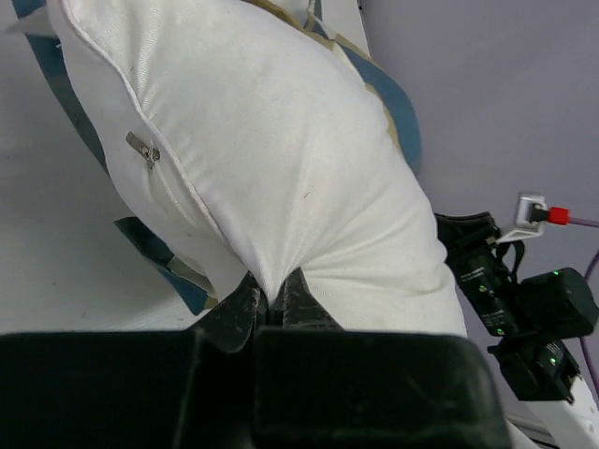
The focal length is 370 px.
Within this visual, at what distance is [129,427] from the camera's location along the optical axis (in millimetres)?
30

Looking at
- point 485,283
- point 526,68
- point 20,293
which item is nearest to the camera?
point 20,293

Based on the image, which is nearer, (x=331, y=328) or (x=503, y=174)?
(x=331, y=328)

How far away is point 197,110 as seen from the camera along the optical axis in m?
0.145

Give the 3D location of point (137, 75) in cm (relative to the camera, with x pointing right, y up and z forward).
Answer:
(-6.0, 5.9, 14.1)

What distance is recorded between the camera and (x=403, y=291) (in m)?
0.179

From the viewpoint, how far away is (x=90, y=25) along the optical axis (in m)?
0.136

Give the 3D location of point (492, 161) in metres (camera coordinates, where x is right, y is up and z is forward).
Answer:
(0.392, 0.131, 0.713)

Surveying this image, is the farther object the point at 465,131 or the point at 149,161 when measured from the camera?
the point at 465,131

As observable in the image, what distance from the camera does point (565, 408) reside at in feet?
1.389

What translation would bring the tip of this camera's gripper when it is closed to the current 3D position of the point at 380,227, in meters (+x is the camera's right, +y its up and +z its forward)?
(0.048, 0.017, 0.028)

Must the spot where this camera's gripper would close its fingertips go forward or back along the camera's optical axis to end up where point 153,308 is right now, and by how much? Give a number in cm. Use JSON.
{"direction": "forward", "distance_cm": 30.0}

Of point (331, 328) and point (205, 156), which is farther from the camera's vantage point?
point (205, 156)

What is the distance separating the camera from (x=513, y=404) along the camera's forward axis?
80.2 centimetres

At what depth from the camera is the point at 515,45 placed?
2.099 feet

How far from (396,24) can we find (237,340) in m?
0.879

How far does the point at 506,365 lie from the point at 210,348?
1.670 ft

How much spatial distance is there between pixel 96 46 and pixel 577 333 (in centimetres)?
49.4

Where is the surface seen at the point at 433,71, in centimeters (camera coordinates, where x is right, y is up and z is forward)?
(29.1, 32.3, 75.2)

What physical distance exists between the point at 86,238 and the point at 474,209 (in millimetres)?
704

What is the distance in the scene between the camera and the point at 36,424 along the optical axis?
0.030 meters

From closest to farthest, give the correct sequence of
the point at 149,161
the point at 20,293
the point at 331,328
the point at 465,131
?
the point at 331,328 < the point at 149,161 < the point at 20,293 < the point at 465,131

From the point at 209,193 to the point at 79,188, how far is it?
1.151 ft

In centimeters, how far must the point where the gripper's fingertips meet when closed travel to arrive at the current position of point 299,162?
4.4

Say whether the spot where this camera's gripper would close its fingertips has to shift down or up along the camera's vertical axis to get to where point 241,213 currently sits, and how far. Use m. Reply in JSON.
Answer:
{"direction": "up", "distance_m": 0.022}

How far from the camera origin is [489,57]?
67.4 centimetres

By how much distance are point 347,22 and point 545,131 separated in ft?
1.404
